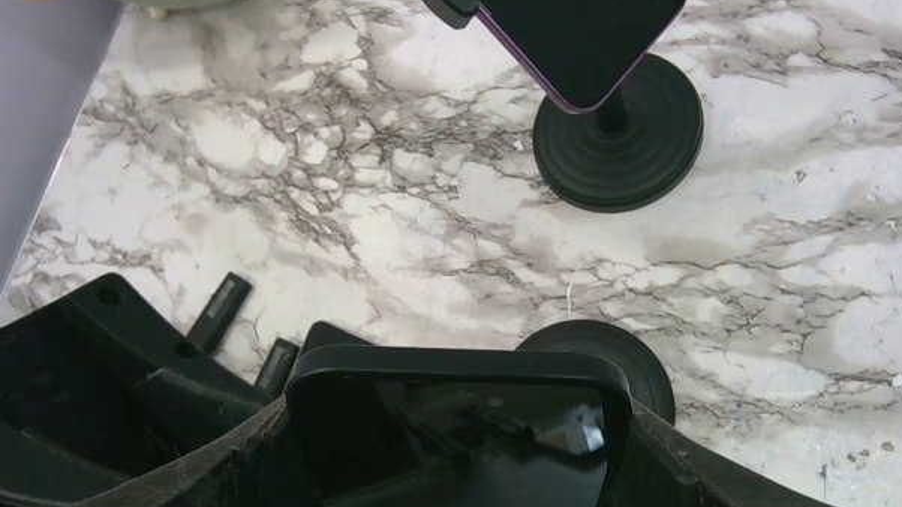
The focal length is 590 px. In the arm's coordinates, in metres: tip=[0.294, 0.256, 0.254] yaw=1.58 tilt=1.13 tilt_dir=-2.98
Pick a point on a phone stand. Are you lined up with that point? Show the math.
Phone stand: at (610, 158)
Going straight down, the gripper lands at: (461, 411)
Gap right in the image: about 0.025 m
Gap up in the image: about 0.186 m
Image right, in the arm's axes = (cos(yaw), sin(yaw)) = (cos(1.58), sin(1.58)) = (-0.009, 1.000)
Image up, in the arm's axes = (-sin(yaw), cos(yaw)) = (-1.000, -0.009)
Move = gap right * image right + gap up * image up = 0.025 * (-0.009, 1.000) + 0.186 * (-1.000, -0.009) = (-0.186, 0.023) m
New position = tip + move = (0.294, 0.256) + (-0.186, 0.023) = (0.108, 0.279) m
Length of the move = sqrt((-0.186)^2 + 0.023^2) = 0.187 m
Lined up (within 0.02 m)? 0.187 >= 0.02, so no
